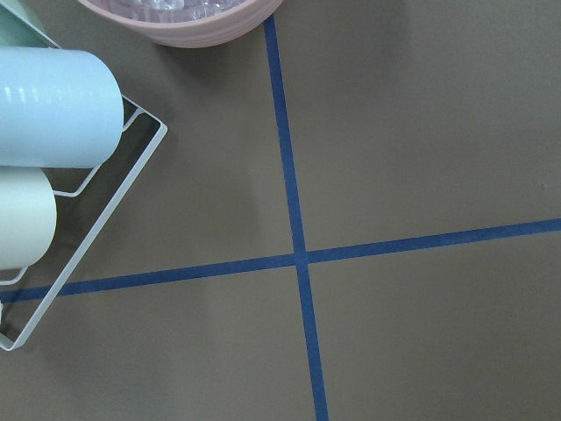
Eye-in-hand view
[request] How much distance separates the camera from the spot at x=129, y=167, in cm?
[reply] 34.6 cm
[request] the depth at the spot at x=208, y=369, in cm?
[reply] 33.5 cm
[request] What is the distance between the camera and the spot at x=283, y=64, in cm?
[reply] 34.9 cm
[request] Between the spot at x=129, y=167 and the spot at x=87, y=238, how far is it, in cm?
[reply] 6.8 cm
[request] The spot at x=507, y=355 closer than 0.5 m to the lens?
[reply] yes
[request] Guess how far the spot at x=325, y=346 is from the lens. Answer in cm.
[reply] 33.2 cm
